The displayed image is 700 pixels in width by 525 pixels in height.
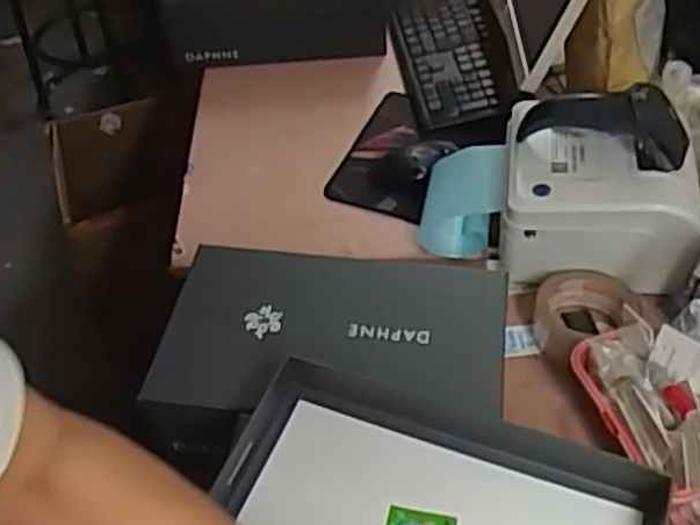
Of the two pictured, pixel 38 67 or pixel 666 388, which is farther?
pixel 38 67

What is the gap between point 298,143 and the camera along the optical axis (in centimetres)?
104.9

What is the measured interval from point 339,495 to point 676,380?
0.298 m

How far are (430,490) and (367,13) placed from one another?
26.74 inches

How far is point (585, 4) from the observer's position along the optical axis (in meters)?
0.849

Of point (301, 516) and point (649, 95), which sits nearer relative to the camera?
point (301, 516)

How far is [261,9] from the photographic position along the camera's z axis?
1.038 metres

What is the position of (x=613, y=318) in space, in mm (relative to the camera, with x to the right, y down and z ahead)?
(268, 57, 831)

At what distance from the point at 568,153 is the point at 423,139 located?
0.228m

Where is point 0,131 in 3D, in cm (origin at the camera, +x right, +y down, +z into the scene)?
(-84.8, -31.8, 202.5)

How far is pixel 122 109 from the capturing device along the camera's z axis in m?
1.511

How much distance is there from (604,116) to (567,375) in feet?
0.826

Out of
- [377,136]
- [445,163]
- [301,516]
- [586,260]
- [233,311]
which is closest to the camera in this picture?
[301,516]

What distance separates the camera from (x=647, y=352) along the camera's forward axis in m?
0.719

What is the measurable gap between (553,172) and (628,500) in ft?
1.099

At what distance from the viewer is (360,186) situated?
0.972m

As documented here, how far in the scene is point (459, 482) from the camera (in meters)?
0.630

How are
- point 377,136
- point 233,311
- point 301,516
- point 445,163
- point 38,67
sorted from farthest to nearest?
1. point 38,67
2. point 377,136
3. point 445,163
4. point 233,311
5. point 301,516

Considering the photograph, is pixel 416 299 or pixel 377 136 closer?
pixel 416 299

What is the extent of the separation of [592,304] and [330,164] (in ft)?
1.211

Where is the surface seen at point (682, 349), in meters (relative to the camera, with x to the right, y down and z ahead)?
(0.282, 0.073, 0.690)

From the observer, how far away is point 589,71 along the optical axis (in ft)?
3.051

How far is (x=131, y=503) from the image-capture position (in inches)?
16.11
